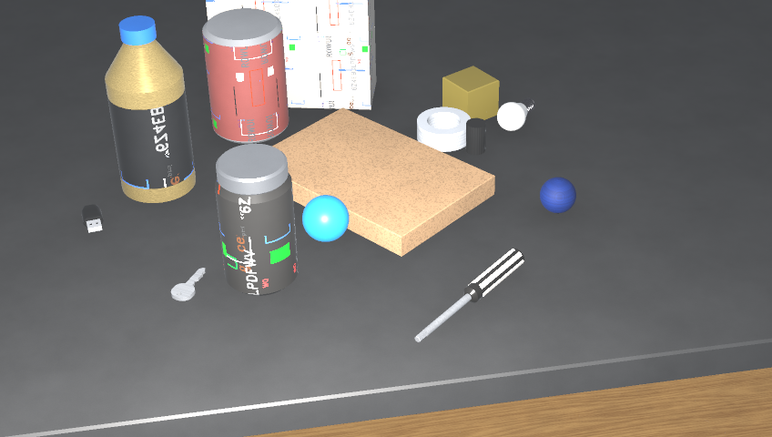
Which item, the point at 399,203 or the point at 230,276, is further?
the point at 399,203

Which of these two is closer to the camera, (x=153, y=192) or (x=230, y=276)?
(x=230, y=276)

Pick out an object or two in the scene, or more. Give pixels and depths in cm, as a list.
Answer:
- screwdriver [479, 288]: 105.0 cm
- key [187, 287]: 107.5 cm

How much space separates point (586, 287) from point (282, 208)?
0.254 meters

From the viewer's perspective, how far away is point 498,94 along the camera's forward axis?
4.218ft

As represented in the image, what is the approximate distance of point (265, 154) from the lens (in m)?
1.033

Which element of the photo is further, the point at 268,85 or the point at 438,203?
the point at 268,85

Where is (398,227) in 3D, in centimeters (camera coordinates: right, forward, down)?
(1.0, 110.9, 0.7)

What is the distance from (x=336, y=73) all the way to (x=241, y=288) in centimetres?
31.1

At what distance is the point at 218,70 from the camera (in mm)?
1223

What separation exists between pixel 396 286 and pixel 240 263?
12.8cm

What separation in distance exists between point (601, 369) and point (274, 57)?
0.436 metres

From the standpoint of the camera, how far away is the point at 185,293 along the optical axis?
1068 mm

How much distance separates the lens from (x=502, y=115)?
49.58 inches

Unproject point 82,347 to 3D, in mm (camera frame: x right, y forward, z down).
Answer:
(-234, 1021, 99)

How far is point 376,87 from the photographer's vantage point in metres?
1.350

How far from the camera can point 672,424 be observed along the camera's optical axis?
1.976m

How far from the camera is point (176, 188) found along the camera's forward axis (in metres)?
1.183
